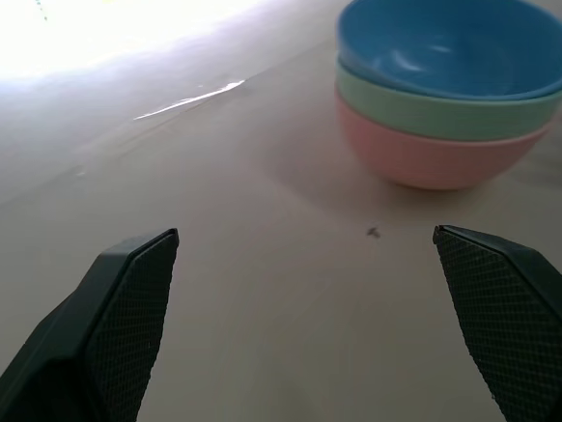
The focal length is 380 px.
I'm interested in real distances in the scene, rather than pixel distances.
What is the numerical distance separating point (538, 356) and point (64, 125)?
398 mm

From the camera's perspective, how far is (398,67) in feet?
0.873

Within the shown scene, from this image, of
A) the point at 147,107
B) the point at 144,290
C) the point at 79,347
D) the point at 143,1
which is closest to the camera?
the point at 79,347

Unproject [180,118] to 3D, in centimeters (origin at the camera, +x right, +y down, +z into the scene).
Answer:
(-9.2, -8.5, 34.5)

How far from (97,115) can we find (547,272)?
384mm

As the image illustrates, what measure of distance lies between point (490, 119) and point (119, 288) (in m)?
0.179

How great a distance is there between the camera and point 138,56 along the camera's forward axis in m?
0.459

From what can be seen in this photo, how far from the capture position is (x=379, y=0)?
0.252 m

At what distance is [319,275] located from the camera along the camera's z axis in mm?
212

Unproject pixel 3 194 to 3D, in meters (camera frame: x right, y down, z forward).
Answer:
(-0.215, -0.013, 0.286)

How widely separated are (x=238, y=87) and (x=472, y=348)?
341mm

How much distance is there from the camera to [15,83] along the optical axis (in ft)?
1.431

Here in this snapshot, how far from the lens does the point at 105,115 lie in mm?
361

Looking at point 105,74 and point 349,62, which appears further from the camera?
point 105,74

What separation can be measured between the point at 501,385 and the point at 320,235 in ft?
0.524

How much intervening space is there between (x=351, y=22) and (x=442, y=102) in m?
0.100

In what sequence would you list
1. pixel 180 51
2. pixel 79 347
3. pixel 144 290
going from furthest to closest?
pixel 180 51, pixel 144 290, pixel 79 347

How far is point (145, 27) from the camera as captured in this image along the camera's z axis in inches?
20.91

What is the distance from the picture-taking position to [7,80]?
443mm

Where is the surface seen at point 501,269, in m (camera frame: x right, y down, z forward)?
(0.043, 0.012, 0.075)

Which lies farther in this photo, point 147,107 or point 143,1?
point 143,1

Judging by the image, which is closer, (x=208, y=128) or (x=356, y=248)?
(x=356, y=248)

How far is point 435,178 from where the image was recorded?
0.682ft
